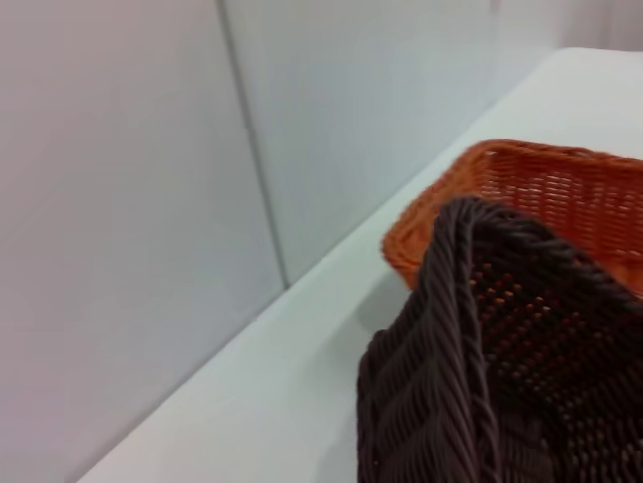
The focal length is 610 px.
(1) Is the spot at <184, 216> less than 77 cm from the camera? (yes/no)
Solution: yes
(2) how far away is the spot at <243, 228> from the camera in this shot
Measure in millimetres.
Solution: I'd estimate 543 mm.
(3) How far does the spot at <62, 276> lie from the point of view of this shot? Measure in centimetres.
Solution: 41.6 cm.
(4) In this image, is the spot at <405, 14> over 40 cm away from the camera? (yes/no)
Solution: yes
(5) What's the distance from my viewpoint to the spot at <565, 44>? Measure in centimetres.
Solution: 102.3 cm.
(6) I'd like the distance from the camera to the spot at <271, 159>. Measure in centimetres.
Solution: 54.2 cm or so.
